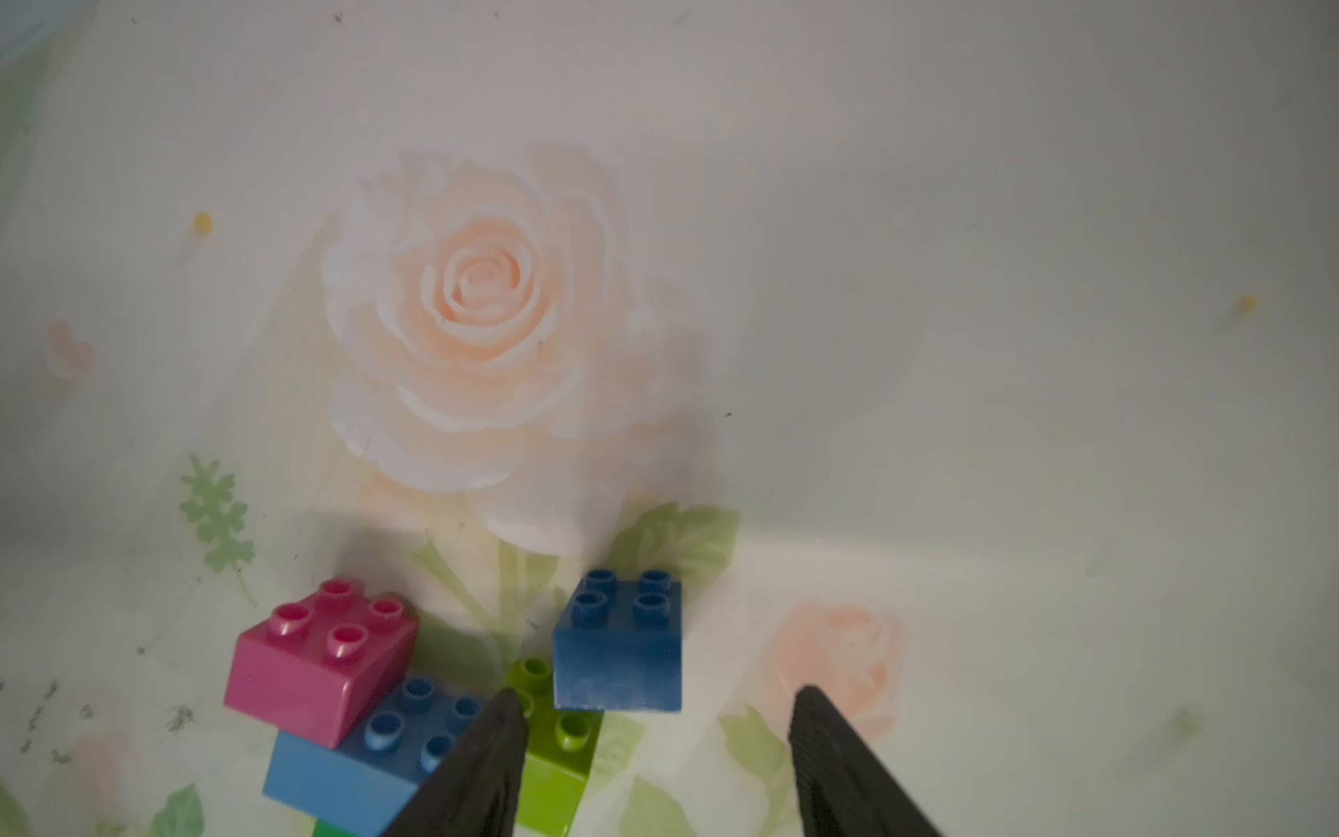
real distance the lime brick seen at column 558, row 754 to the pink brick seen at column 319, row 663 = 71 millimeters
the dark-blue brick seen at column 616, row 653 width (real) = 32 millimeters
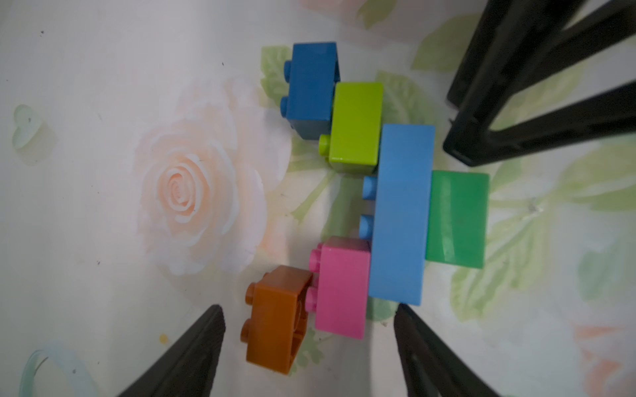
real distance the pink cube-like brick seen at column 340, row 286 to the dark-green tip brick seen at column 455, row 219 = 51 millimeters
